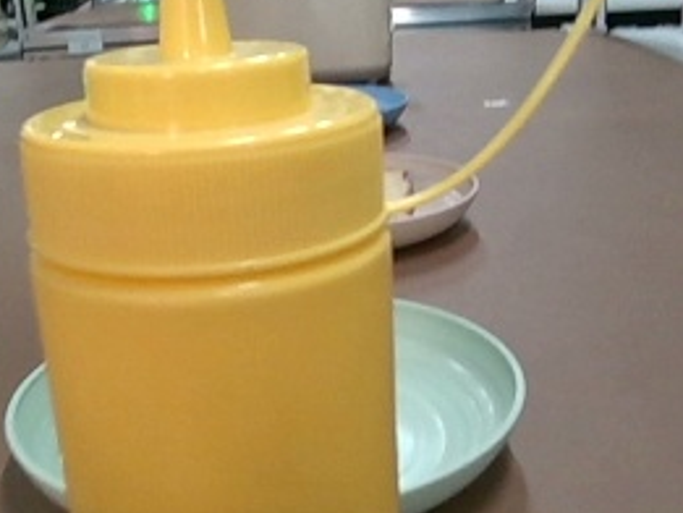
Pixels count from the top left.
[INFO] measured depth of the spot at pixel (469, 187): 70.2 centimeters
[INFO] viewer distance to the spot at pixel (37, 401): 39.7 centimeters
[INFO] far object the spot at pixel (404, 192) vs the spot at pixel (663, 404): the spot at pixel (404, 192)
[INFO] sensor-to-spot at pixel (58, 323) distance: 15.9 centimeters
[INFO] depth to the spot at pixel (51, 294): 15.8 centimeters
